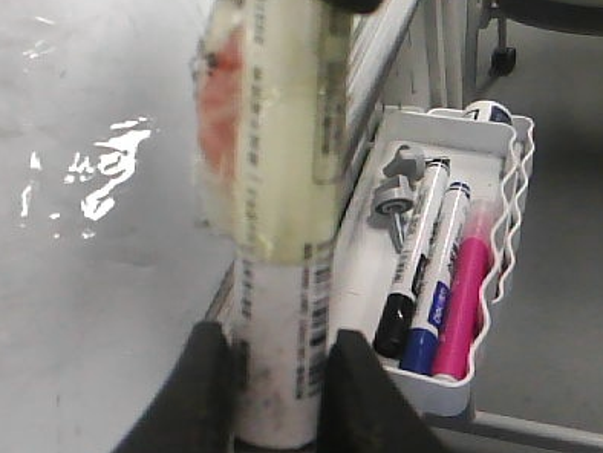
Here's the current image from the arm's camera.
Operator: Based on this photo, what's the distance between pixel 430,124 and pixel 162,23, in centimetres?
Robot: About 28.8 cm.
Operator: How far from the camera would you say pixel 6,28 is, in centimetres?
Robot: About 20.0 cm.
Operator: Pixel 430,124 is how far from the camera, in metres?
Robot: About 0.493 m.
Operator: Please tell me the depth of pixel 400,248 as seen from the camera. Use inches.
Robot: About 17.1 in.
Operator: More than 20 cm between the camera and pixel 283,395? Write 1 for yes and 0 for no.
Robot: 0
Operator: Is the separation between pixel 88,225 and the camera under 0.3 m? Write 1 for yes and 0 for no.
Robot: 1
